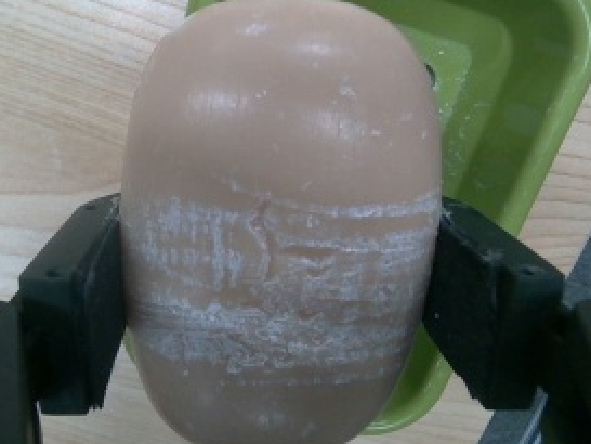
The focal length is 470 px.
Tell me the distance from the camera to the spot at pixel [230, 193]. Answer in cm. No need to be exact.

7

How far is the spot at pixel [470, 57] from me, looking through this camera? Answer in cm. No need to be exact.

14

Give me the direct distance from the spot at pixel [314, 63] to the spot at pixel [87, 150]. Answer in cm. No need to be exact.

10

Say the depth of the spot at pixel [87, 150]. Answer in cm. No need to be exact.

14

